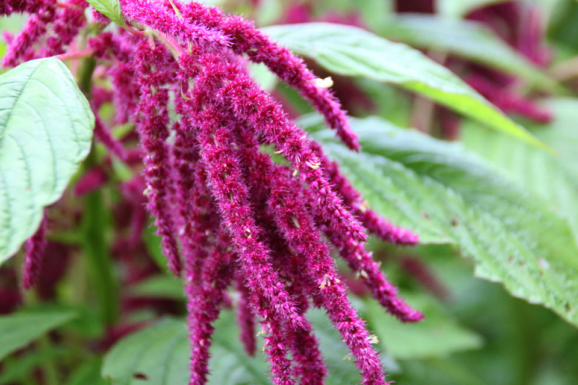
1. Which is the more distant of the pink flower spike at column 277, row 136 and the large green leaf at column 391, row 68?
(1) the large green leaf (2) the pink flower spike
1
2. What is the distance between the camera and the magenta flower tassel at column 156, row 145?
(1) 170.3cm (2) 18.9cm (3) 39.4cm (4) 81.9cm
3
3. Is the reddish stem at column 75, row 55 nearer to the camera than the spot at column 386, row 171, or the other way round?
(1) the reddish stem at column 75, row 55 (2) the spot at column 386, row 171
1
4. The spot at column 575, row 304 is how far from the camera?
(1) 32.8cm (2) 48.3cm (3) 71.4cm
2
